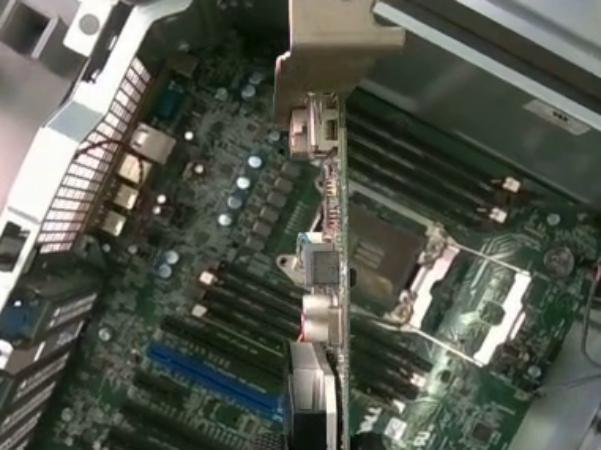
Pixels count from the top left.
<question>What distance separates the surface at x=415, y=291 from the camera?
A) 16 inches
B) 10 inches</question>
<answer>A</answer>
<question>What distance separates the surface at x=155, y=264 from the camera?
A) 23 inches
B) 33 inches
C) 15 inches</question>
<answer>C</answer>
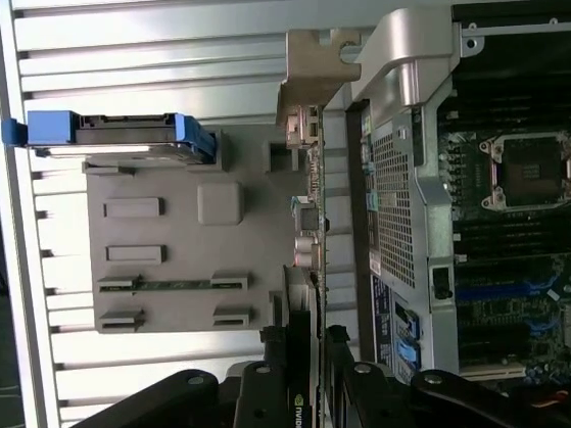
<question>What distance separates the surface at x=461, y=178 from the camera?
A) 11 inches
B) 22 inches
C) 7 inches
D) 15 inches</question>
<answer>D</answer>
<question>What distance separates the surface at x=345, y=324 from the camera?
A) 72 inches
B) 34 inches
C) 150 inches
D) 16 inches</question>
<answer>D</answer>
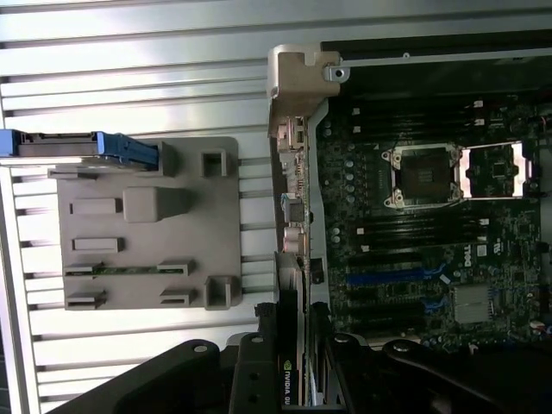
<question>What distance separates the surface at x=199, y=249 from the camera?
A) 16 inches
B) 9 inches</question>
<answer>A</answer>
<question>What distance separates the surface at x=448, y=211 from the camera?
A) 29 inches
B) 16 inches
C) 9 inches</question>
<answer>B</answer>
